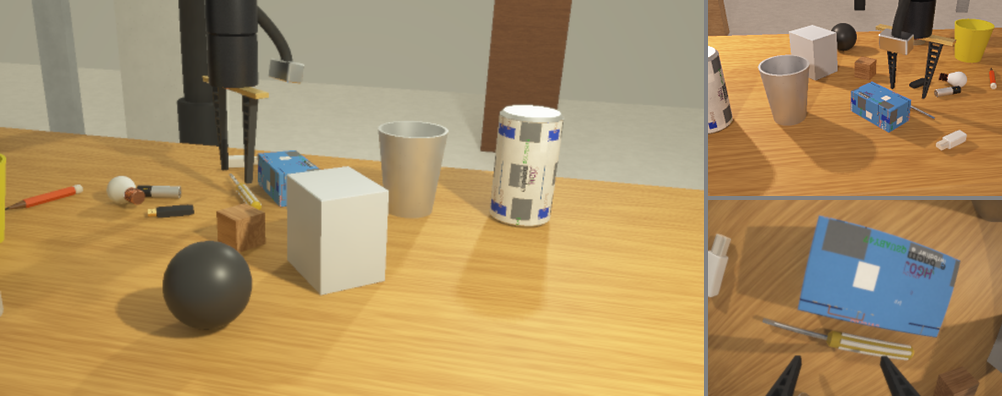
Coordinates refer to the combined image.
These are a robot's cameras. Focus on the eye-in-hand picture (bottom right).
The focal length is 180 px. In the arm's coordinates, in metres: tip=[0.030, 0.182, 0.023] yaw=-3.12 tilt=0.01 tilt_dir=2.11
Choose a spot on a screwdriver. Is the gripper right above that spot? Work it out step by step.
Screwdriver: at (854, 342)
Going straight down, the gripper lands at: (840, 348)
Gap right in the picture ≈ 0.009 m
Gap up in the picture ≈ 0.009 m
Picture right, in the arm's axes = (cos(yaw), sin(yaw)) = (cos(-3.12), sin(-3.12)) = (-1.000, -0.022)
Picture up, in the arm's axes = (-sin(yaw), cos(yaw)) = (0.022, -1.000)
Move = gap right · picture right + gap up · picture up = 0.009 · (-1.000, -0.022) + 0.009 · (0.022, -1.000) = (-0.009, -0.009) m
Goal = tip + move = (0.030, 0.182) + (-0.009, -0.009) = (0.021, 0.173) m
Distance to move = √((-0.009)² + (-0.009)²) = 0.013 m
Lined up (within 0.02 m)? 0.013 < 0.02, so yes
